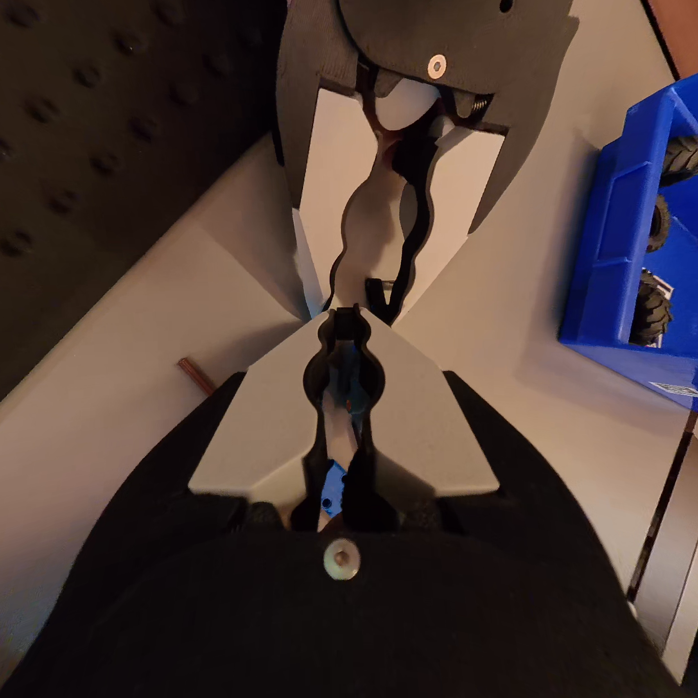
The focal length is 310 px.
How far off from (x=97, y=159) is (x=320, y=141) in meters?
0.088

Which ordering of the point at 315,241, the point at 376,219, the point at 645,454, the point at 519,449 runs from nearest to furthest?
the point at 519,449
the point at 315,241
the point at 376,219
the point at 645,454

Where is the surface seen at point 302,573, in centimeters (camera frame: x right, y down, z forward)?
(-0.7, 3.4, 4.8)

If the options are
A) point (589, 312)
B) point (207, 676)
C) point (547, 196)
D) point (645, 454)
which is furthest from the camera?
point (645, 454)

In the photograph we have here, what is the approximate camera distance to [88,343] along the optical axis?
0.137 m

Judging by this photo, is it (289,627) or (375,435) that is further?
(375,435)

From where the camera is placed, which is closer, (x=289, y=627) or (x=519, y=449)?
(x=289, y=627)

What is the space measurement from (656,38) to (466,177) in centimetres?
40.5

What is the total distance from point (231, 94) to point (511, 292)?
0.718 feet

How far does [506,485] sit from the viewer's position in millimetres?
66

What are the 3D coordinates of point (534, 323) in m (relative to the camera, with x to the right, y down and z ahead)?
(0.149, -0.021, 0.255)

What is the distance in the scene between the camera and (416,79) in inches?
4.09

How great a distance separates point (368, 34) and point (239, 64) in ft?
0.270

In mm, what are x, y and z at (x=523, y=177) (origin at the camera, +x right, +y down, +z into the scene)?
(135, -135, 244)

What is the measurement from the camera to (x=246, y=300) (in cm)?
16.4

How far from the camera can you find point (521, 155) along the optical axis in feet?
0.409

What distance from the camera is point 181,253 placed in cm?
15.0

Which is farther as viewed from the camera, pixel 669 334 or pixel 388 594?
pixel 669 334

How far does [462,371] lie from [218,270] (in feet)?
0.563

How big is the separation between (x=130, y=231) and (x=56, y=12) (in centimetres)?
7.9

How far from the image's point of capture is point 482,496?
64 mm

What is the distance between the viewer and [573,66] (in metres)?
0.264

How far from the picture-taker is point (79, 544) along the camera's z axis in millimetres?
139
